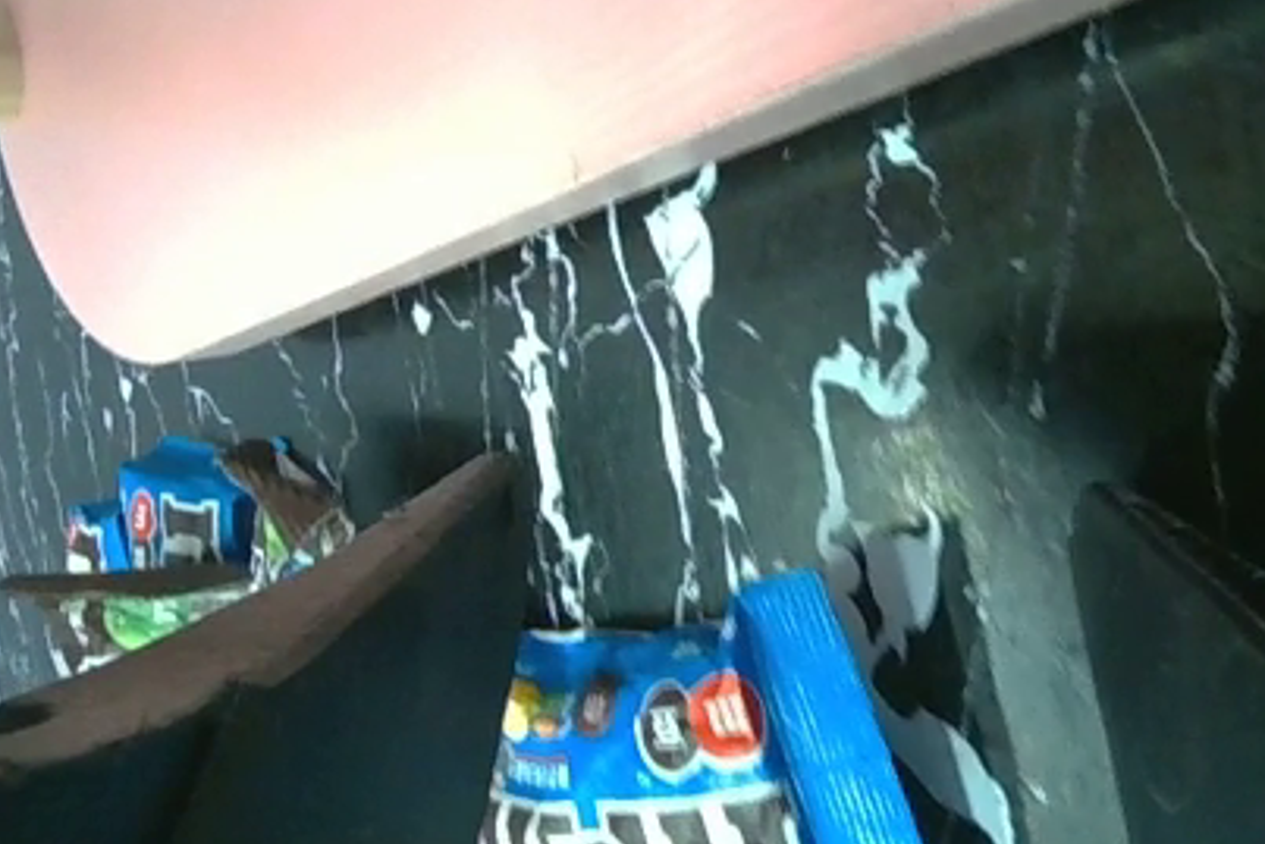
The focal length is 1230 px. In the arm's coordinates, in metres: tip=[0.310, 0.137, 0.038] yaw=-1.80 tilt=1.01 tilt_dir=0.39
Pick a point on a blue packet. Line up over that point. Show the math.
Blue packet: pixel (682, 792)
Going straight down, the gripper lands at: (923, 474)
Gap right in the picture ≈ -0.026 m
Gap up in the picture ≈ -0.046 m
Picture right, in the arm's axes = (cos(yaw), sin(yaw)) = (cos(-1.80), sin(-1.80)) = (-0.227, -0.974)
Picture up, in the arm's axes = (-sin(yaw), cos(yaw)) = (0.974, -0.227)
Move = gap right · picture right + gap up · picture up = -0.026 · (-0.227, -0.974) + (-0.046) · (0.974, -0.227) = (-0.039, 0.036) m
Goal = tip + move = (0.310, 0.137) + (-0.039, 0.036) = (0.271, 0.173) m
Distance to move = √((-0.039)² + 0.036²) = 0.053 m
Lined up already (within 0.02 m)? 0.053 ≥ 0.02, so no
